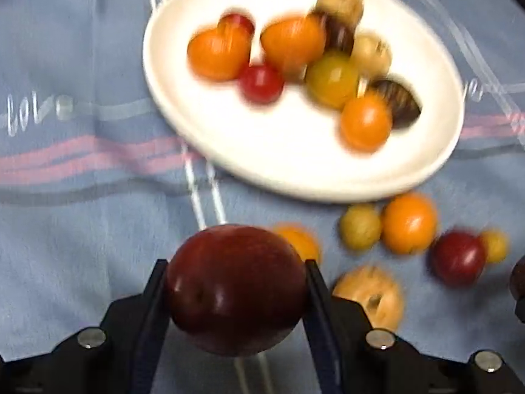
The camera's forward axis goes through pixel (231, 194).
What is the position of the large dark red apple in inches, measured from the camera along the axes x right, y up, z backward?
(0.0, -1.2, -3.6)
